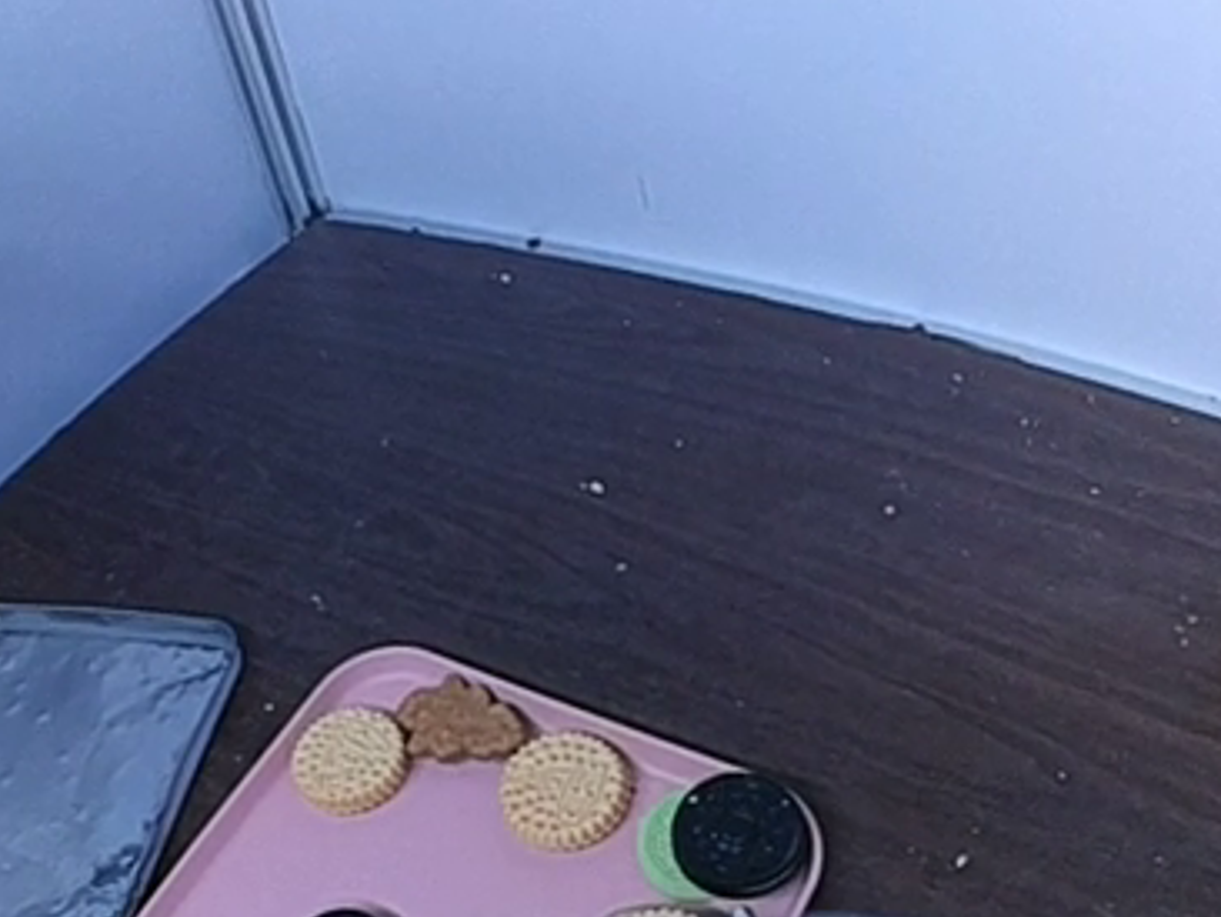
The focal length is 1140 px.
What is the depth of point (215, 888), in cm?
40.3
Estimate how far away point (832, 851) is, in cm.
39.3
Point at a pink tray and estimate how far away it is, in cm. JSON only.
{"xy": [438, 865], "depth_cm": 40.2}
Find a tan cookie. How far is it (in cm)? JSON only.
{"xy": [565, 785], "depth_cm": 40.9}
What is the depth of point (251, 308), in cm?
69.7
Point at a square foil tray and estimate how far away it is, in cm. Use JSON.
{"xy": [15, 801], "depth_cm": 44.1}
